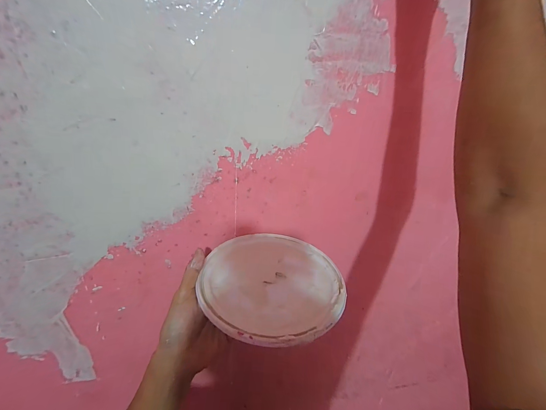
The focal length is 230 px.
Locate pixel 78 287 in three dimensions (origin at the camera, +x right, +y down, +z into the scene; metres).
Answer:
(-0.292, 0.124, 0.347)

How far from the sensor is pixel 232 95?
0.290 metres

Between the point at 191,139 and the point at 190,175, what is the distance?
48 mm

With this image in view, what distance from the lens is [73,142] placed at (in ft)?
0.899

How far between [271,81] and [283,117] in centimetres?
4.6

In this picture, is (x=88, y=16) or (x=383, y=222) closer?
(x=88, y=16)

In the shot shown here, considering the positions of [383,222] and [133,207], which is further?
[383,222]

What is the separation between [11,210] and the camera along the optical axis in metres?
0.291

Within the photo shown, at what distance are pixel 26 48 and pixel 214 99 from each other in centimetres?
18.9

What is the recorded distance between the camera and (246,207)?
355 mm

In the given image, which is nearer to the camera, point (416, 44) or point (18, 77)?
point (18, 77)

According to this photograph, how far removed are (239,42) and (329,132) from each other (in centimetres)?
16.2

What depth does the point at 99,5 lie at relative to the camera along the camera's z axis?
233mm

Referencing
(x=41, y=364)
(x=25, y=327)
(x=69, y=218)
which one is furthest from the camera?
(x=41, y=364)

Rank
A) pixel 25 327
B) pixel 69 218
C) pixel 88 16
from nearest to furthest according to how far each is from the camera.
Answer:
pixel 88 16 → pixel 69 218 → pixel 25 327

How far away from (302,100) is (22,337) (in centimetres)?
55.7

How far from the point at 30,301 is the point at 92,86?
0.328 meters

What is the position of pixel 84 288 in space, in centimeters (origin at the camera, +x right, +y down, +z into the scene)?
(-28.6, 12.6, 35.1)

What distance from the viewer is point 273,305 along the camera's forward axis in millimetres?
260

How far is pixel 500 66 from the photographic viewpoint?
7.83 inches

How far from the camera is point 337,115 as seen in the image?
1.082 ft

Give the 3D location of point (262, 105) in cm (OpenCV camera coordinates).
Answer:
(-1.4, -13.0, 30.1)

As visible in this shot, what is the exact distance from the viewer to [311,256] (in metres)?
0.337
